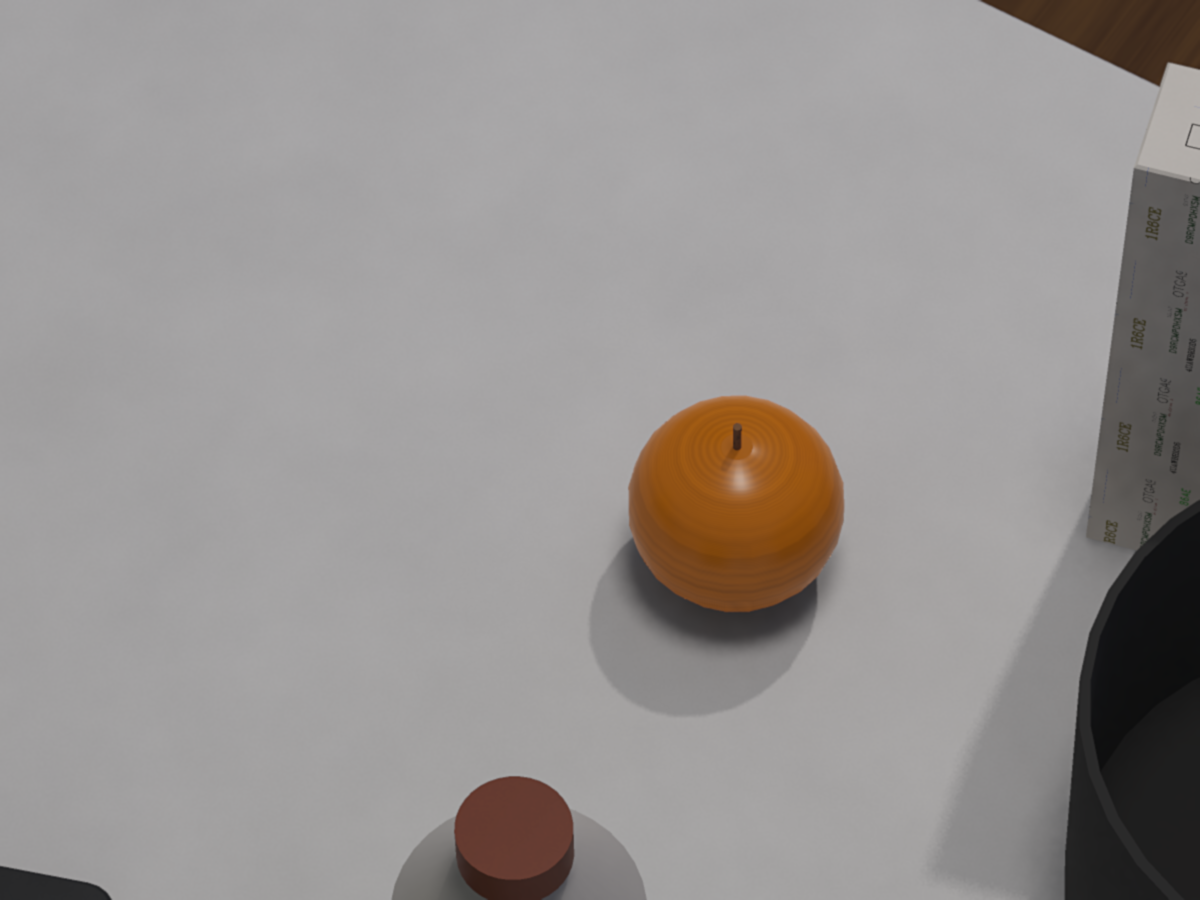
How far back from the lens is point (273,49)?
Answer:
Around 4.9 feet.
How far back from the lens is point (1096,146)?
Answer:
Around 4.8 feet.
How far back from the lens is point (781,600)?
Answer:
Around 4.5 feet.
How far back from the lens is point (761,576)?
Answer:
Around 4.4 feet.
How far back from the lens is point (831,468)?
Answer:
Around 4.4 feet.
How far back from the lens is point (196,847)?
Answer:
Around 4.4 feet.
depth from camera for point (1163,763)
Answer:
4.4 feet, roughly.
